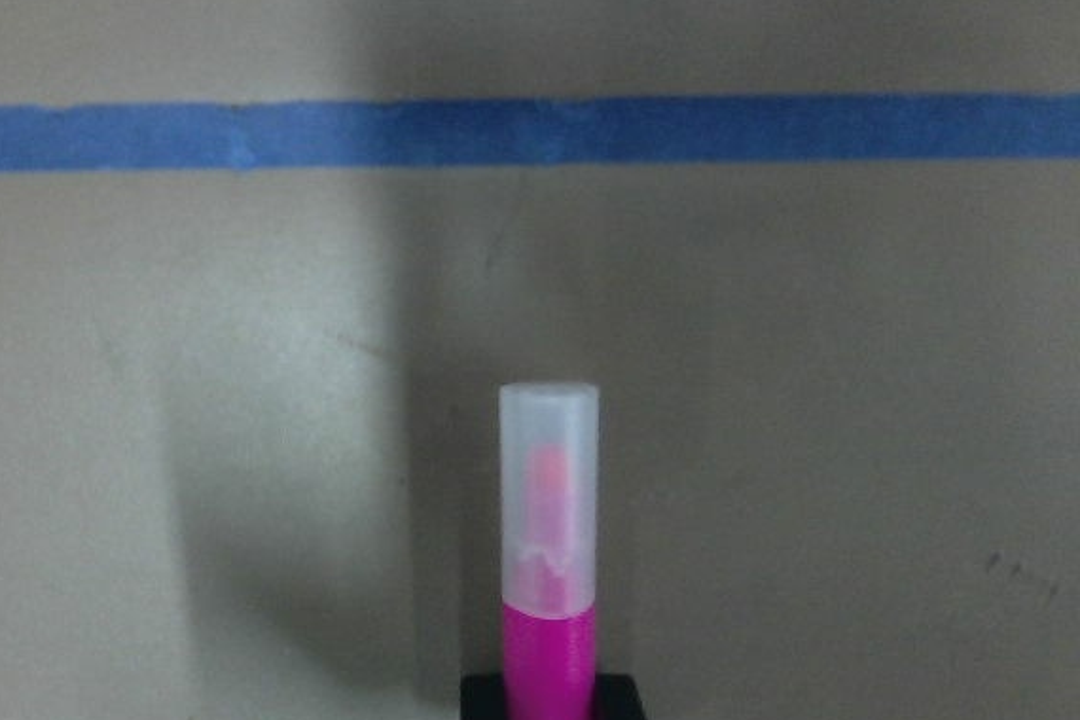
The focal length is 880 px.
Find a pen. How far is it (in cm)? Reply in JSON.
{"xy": [546, 421], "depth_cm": 13.4}
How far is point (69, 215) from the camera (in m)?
0.139
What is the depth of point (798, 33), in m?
0.138
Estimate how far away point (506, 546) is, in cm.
14.1
